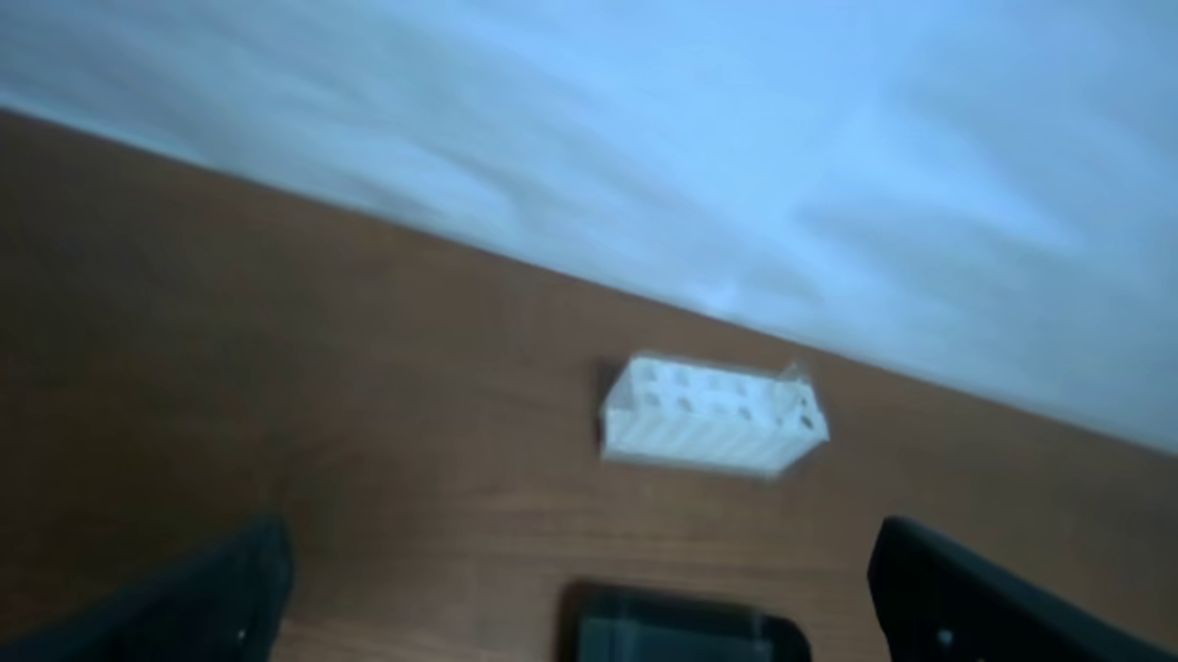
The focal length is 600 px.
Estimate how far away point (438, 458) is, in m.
0.50
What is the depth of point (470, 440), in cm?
51.7
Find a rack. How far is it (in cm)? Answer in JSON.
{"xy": [715, 414], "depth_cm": 50.3}
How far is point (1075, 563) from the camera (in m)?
0.64
